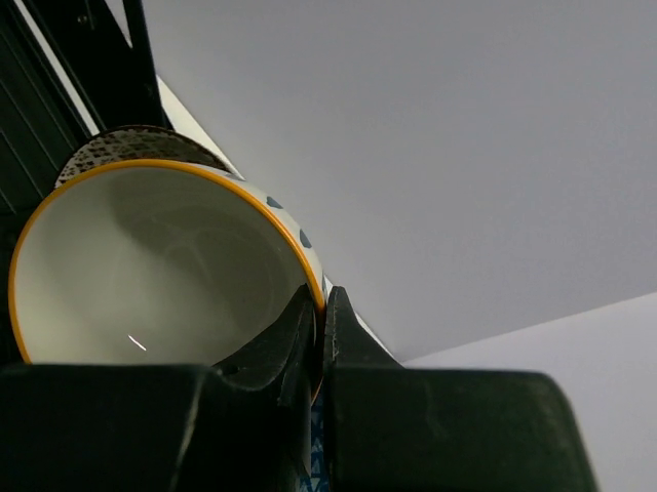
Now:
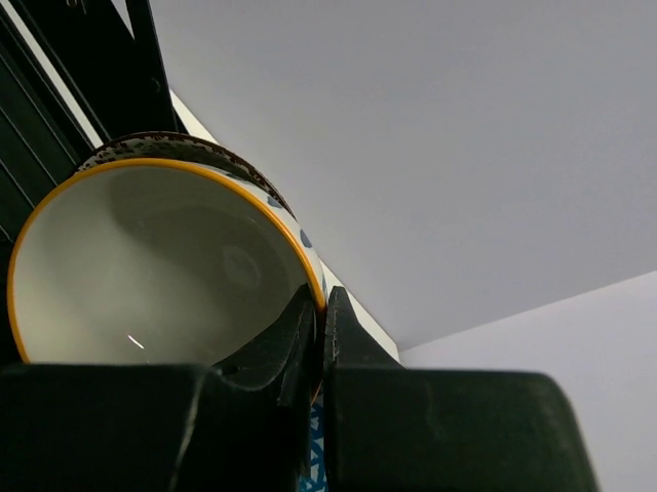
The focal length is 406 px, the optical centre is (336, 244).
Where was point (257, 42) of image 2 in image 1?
[257, 57]
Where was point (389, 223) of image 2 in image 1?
[385, 232]
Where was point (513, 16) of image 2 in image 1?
[497, 36]
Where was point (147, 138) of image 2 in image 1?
[130, 131]
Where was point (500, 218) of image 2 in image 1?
[495, 231]
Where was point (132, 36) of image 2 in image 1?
[130, 45]
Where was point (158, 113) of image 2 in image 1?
[150, 112]
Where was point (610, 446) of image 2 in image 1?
[607, 466]
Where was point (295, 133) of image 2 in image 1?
[293, 142]
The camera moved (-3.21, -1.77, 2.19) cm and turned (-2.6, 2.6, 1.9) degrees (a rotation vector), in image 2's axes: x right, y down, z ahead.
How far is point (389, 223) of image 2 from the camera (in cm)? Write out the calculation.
Match in image 1: (385, 232)
Lens distortion: small
Without the rotation = (385, 232) rotated by (2.6, -2.6, -1.9) degrees = (366, 212)
Shift in x = 366 − 389 = -23 px
Pixels from centre = 366 − 336 = 30 px
Depth = (focal length × move right − pixels from centre × move ahead) ÷ shift = (406 × (-3.21) − 30 × 2.19) ÷ (-23) = (-1303.26 − 65.7) ÷ (-23) = -1368.96 ÷ (-23) = 59.5 cm
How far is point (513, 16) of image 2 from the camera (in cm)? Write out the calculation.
Match in image 1: (497, 36)
Lens distortion: small
Without the rotation = (497, 36) rotated by (2.6, -2.6, -1.9) degrees = (472, 11)
Shift in x = 472 − 513 = -41 px
Pixels from centre = 472 − 336 = 136 px
Depth = (focal length × move right − pixels from centre × move ahead) ÷ shift = (406 × (-3.21) − 136 × 2.19) ÷ (-41) = (-1303.26 − 297.84) ÷ (-41) = -1601.1 ÷ (-41) = 39.1 cm
